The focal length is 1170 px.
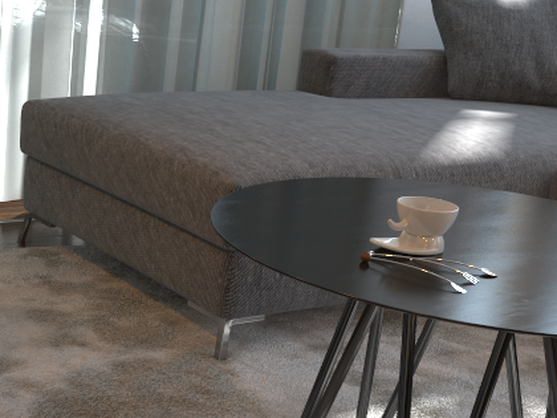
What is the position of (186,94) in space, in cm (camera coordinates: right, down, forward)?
(-26, -32, 326)

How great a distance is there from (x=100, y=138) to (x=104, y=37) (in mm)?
729

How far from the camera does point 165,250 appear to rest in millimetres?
2638

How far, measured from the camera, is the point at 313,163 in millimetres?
2604

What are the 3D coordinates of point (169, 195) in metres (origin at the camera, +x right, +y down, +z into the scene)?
(-0.24, -0.03, 2.58)

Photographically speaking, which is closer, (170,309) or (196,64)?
(170,309)

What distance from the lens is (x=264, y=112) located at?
308cm

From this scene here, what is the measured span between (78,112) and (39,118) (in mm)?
137

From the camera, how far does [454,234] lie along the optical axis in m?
1.91

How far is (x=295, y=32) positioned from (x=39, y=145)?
3.86 feet

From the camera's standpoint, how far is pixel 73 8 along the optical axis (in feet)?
11.0

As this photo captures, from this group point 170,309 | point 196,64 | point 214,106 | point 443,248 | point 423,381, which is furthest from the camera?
point 196,64

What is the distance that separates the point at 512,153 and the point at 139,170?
0.96 m

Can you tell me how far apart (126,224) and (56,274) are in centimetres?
31

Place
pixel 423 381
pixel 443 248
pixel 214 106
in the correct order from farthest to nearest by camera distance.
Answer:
1. pixel 214 106
2. pixel 423 381
3. pixel 443 248

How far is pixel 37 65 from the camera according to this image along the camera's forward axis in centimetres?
334

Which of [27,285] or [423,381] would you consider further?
[27,285]

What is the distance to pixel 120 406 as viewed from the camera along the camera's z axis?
2204mm

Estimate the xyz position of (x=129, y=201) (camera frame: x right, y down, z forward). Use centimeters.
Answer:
(-35, -2, 273)

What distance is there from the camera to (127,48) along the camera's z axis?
3517 millimetres

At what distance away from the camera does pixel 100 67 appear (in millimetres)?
3472

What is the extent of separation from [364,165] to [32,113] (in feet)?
3.08

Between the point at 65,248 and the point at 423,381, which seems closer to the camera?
the point at 423,381
